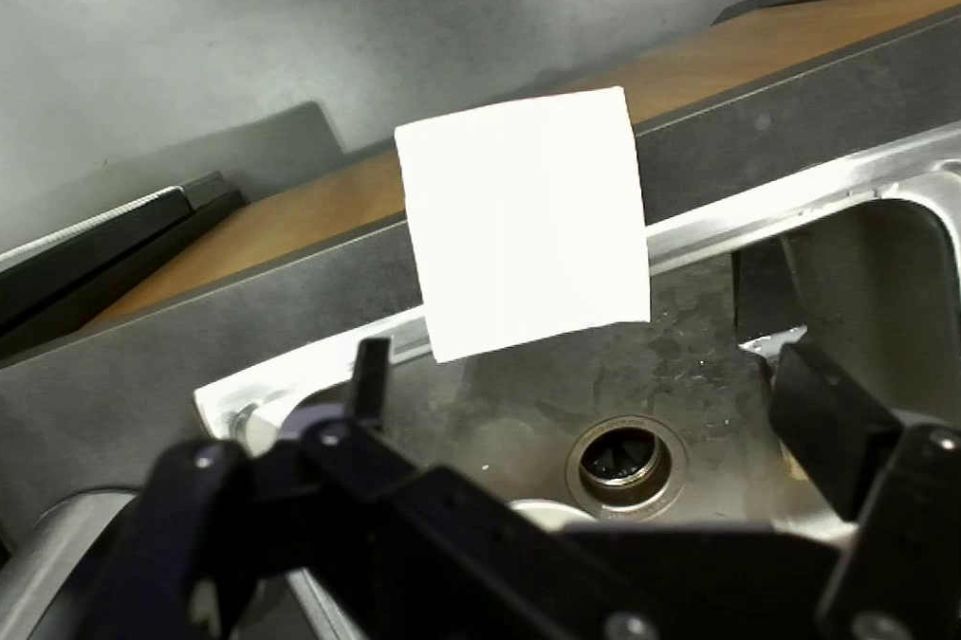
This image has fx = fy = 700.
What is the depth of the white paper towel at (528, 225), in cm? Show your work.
Physical size ≈ 15.1 cm
Endpoints: (506, 102), (549, 335)
Size in pixels = sqrt((549 - 506)^2 + (335 - 102)^2) = 237 px
Depth = focal length * physical size / size in pixels = 700 * 15.1 / 237 = 44.6 cm
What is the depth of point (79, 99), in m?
1.189
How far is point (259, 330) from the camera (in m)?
0.459
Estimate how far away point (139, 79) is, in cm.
118.1
